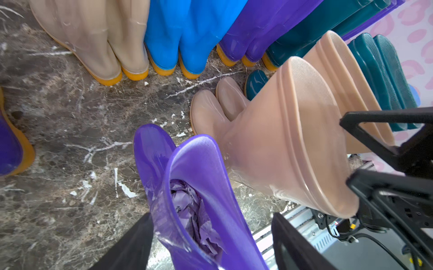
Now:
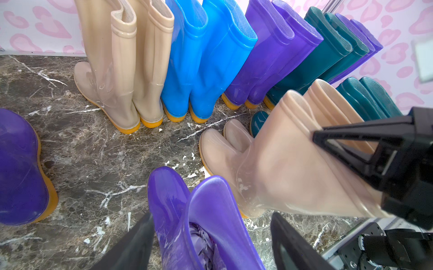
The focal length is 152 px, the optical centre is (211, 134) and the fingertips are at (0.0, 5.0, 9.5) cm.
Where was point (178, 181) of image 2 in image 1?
[167, 140]
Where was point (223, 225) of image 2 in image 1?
[209, 185]
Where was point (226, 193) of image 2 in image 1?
[214, 154]
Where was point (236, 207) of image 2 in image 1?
[224, 169]
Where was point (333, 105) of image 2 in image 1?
[340, 64]
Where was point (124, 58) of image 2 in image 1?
out of view
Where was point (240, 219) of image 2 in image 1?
[227, 182]
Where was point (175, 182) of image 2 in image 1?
[163, 141]
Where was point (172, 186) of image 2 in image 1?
[160, 144]
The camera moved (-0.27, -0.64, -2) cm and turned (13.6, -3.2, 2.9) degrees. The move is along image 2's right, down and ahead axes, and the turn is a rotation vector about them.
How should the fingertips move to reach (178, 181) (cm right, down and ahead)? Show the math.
Same point in image 1: (167, 140)
Lens distortion: small
Without the rotation = (167, 140) rotated by (-13.6, 3.2, -2.9) degrees = (176, 179)
Shift in x = 176 - 178 = -2 px, too small to triangulate
Depth ≈ 33.8 cm
Right of the camera ≈ -7.3 cm
Down from the camera ≈ 9.9 cm
Offset = (right, down, depth) - fingertips = (-7.3, 9.9, 33.8) - (0.0, 5.0, 9.5) = (-7.3, 4.9, 24.3) cm
Would the fingertips close on that exact spot? no
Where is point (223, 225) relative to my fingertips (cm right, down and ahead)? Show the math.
Same point in image 1: (209, 185)
Lens distortion: small
Without the rotation = (209, 185) rotated by (-13.6, 3.2, -2.9) degrees = (222, 229)
Shift in y = 229 - 225 = 4 px, too small to triangulate
Depth ≈ 14.0 cm
Right of the camera ≈ 1.1 cm
Down from the camera ≈ 7.9 cm
Offset = (right, down, depth) - fingertips = (1.1, 7.9, 14.0) - (0.0, 5.0, 9.5) = (1.1, 2.9, 4.5) cm
Would the fingertips close on that exact spot? no
